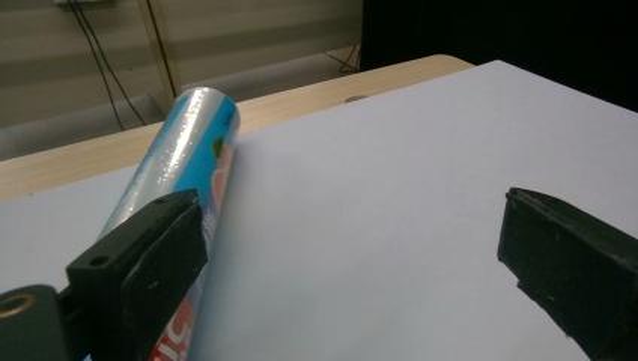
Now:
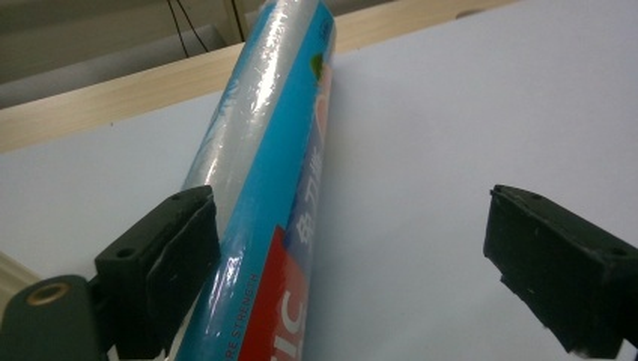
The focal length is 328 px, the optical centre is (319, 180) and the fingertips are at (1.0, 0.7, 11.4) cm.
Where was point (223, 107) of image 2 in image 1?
[136, 179]
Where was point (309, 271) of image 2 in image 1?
[196, 310]
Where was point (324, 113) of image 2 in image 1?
[221, 182]
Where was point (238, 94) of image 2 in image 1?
[150, 169]
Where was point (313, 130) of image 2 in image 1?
[209, 196]
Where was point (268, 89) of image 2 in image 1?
[174, 166]
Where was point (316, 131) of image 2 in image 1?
[212, 197]
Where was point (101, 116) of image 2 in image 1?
[21, 187]
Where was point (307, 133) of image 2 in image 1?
[204, 198]
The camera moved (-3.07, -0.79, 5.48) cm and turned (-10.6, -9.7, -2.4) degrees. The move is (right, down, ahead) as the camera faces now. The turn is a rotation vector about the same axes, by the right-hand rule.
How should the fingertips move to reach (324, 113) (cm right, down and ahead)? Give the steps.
Match in image 1: (221, 182)
Lens distortion: small
Corrected for the turn = (221, 182) rotated by (10.6, 9.7, 2.4) degrees = (279, 119)
Parallax in x = 279 - 324 = -45 px
Pixels from centre = 279 - 319 = -40 px
Depth = (focal length * move right - pixels from centre * move ahead) / parallax = (328 * (-3.07) - (-40) * 5.48) / (-45) = (-1006.96 - (-219.2)) / (-45) = -787.76 / (-45) = 17.5 cm
Right of the camera = (x - centre x) * depth / focal length = (324 - 319) * 17.5 / 328 = 0.3 cm
Down from the camera = (y - centre y) * depth / focal length = (113 - 180) * 17.5 / 328 = -3.6 cm
Offset = (right, down, depth) - fingertips = (0.3, -3.6, 17.5) - (1.0, 0.7, 11.4) = (-0.7, -4.3, 6.1) cm
Between the fingers? no
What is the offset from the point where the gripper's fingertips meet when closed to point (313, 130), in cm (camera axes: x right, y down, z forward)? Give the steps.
Match in image 1: (209, 196)
Lens distortion: small
Corrected for the turn = (209, 196) rotated by (10.6, 9.7, 2.4) degrees = (268, 132)
Parallax in x = 268 - 313 = -45 px
Pixels from centre = 268 - 319 = -51 px
Depth = (focal length * move right - pixels from centre * move ahead) / parallax = (328 * (-3.07) - (-51) * 5.48) / (-45) = (-1006.96 - (-279.48)) / (-45) = -727.48 / (-45) = 16.2 cm
Right of the camera = (x - centre x) * depth / focal length = (313 - 319) * 16.2 / 328 = -0.3 cm
Down from the camera = (y - centre y) * depth / focal length = (130 - 180) * 16.2 / 328 = -2.5 cm
Offset = (right, down, depth) - fingertips = (-0.3, -2.5, 16.2) - (1.0, 0.7, 11.4) = (-1.3, -3.2, 4.8) cm
Between the fingers? no
